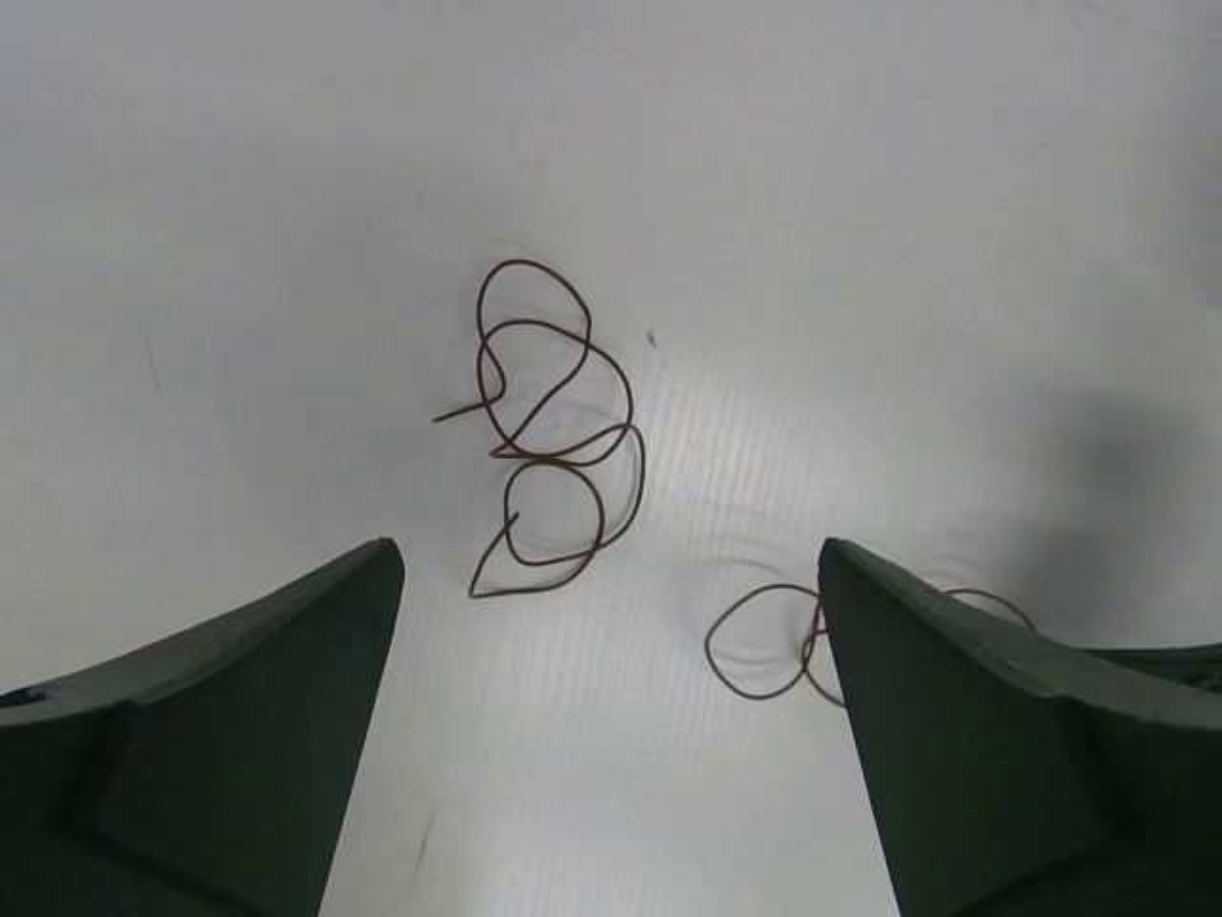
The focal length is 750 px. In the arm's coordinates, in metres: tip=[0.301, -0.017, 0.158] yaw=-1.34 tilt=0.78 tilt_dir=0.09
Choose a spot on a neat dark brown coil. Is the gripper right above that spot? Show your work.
Neat dark brown coil: pixel (562, 457)
Where the gripper would land: (532, 482)
Gap right in the image ~ 0.012 m
Gap up in the image ~ 0.011 m
Image right, in the arm's axes = (cos(yaw), sin(yaw)) = (cos(-1.34), sin(-1.34)) = (0.229, -0.973)
Image up, in the arm's axes = (-sin(yaw), cos(yaw)) = (0.973, 0.229)
Move = gap right * image right + gap up * image up = 0.012 * (0.229, -0.973) + 0.011 * (0.973, 0.229) = (0.013, -0.009) m
New position = tip + move = (0.301, -0.017) + (0.013, -0.009) = (0.314, -0.026) m
Length of the move = sqrt(0.013**2 + (-0.009)**2) = 0.016 m
Lined up (within 0.02 m)? 0.016 < 0.02, so yes
